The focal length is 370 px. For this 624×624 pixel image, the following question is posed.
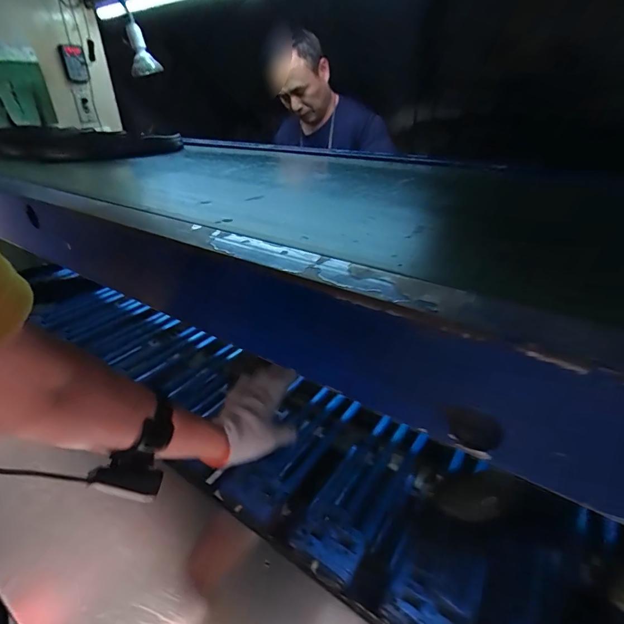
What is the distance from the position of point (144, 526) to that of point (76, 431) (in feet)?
0.765

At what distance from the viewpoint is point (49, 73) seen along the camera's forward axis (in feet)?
3.995

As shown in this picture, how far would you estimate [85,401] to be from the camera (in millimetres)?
350

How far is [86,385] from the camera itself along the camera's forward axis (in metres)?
0.346

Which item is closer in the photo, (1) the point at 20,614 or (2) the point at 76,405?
(2) the point at 76,405

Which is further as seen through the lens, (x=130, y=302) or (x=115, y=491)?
(x=130, y=302)

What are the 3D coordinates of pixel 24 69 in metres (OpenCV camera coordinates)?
(-0.877, -0.739, 1.143)

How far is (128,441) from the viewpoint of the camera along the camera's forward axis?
0.395m

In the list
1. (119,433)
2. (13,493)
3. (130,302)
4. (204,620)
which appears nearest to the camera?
(119,433)

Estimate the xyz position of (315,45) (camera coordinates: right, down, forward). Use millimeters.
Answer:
(9, -807, 1135)

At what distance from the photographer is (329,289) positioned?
21.8 cm

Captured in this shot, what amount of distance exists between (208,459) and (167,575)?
0.145m

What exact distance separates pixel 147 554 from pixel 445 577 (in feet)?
1.261

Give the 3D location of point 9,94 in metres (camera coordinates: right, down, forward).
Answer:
(-0.905, -0.653, 1.123)

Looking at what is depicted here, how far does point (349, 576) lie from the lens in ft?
1.587

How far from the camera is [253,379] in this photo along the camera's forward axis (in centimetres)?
58.6

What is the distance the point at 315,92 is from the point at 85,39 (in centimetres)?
74.3

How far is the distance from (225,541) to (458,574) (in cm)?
30.5

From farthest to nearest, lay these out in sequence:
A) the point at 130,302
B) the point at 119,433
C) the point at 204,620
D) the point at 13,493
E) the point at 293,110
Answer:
the point at 293,110 > the point at 130,302 > the point at 13,493 > the point at 204,620 > the point at 119,433

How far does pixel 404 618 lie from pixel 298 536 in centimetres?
15.7

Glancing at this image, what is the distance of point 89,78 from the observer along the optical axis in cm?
125.2

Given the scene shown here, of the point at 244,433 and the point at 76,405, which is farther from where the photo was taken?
the point at 244,433

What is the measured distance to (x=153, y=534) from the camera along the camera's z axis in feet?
1.641
